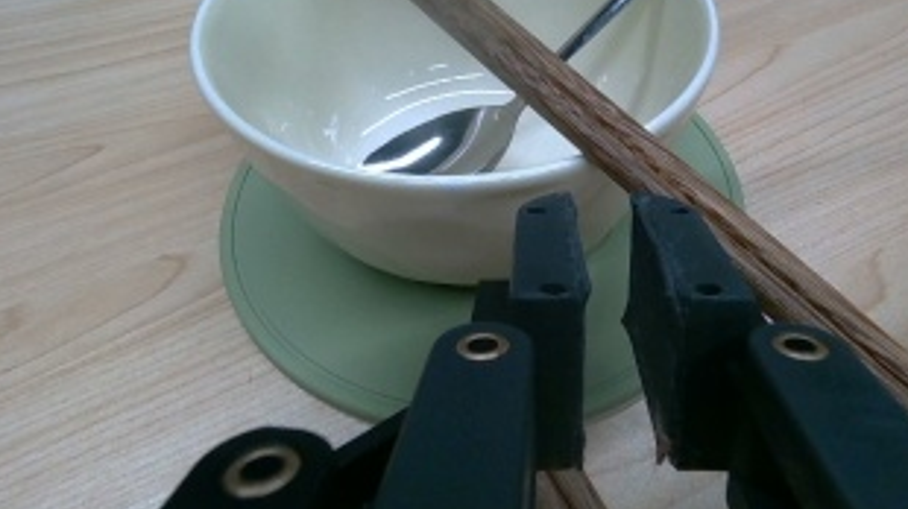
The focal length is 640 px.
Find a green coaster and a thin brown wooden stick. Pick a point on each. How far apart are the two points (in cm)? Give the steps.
Green coaster: pixel (344, 323), depth ≈ 16.7 cm
Thin brown wooden stick: pixel (622, 147), depth ≈ 10.5 cm
Difference in the image plane ≈ 7.6 cm
Depth difference = 16.7 − 10.5 = 6.2 cm
Straight-line distance = √(difference in the image plane² + depth difference²) = √(7.6² + 6.2²) = 9.8 cm
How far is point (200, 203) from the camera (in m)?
0.199
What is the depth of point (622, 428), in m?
0.155
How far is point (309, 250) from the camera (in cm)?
18.3
